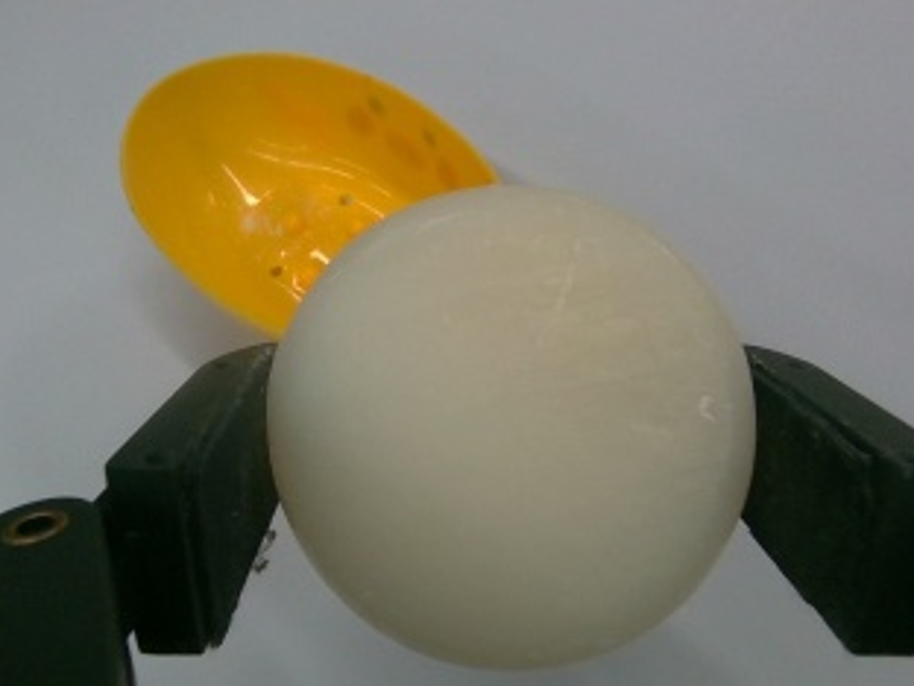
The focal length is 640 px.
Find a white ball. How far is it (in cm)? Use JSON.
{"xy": [514, 391], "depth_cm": 7.8}
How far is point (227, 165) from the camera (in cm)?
19.1
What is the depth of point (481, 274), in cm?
8.0
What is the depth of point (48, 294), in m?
0.23
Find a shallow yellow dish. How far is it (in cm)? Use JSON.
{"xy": [279, 148], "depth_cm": 19.4}
